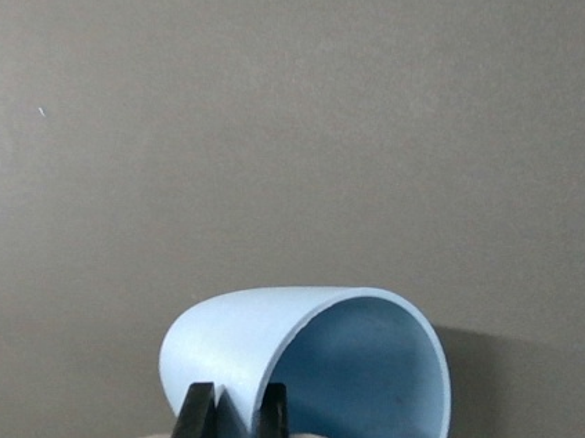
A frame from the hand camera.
Please report how much more distance separates the camera from the surface at (32, 202) than from the surface at (209, 173). Answer in centimeters. Just the number.

7.7

Please report how much more distance separates the camera from the surface at (58, 357) than from the surface at (378, 133). Answer in centimeters. Just the number.

10.4

Please report how much more distance separates the camera from the surface at (209, 189) than from the surface at (472, 130). Answer in centimeters. Just the number.

6.7

I want to know how far the surface at (378, 133) is from the surface at (32, 202). Answer in centimeters. Just the number.

24.9

